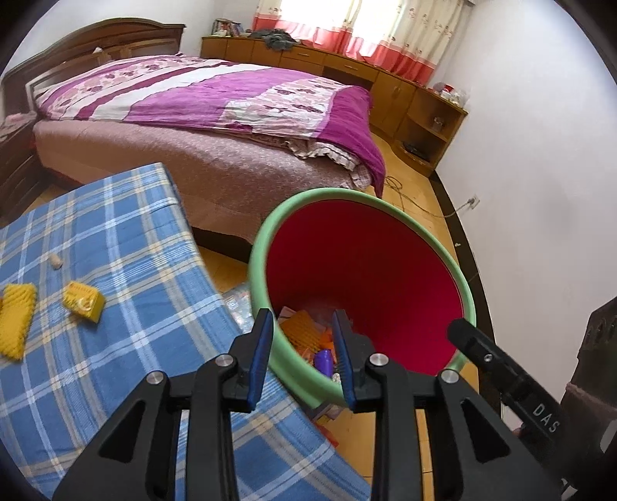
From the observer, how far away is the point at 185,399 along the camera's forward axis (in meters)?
0.062

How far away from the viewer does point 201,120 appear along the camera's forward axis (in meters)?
0.563

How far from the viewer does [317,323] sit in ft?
1.373

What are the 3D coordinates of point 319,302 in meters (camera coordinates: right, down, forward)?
(0.025, 0.088, 0.430)

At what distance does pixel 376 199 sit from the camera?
290 millimetres

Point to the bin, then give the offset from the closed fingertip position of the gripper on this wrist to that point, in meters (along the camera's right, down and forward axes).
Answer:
[386,216], offset (0.106, -0.086, 0.167)

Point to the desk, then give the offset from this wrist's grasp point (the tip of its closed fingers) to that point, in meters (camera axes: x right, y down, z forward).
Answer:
[116, 270], offset (-0.183, -0.020, 0.045)

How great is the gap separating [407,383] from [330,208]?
9.49 inches

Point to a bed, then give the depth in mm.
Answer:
(216,104), 573 mm

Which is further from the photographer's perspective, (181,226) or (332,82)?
(332,82)

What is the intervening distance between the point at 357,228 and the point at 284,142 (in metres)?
0.385

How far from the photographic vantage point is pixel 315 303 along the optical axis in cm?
42.9

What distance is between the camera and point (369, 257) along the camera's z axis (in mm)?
342

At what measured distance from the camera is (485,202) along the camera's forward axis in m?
1.158

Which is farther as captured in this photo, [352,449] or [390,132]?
[390,132]

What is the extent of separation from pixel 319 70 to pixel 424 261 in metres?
2.812

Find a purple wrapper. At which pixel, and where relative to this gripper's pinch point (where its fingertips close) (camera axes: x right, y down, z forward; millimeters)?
(324, 360), offset (27, 118, 187)

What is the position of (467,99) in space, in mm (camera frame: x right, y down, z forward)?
(1491, -1427, 1435)

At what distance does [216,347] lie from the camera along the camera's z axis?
166 mm

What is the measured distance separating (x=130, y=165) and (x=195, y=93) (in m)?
0.364

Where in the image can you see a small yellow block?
(84, 305)

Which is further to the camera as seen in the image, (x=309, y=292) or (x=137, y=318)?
(x=309, y=292)
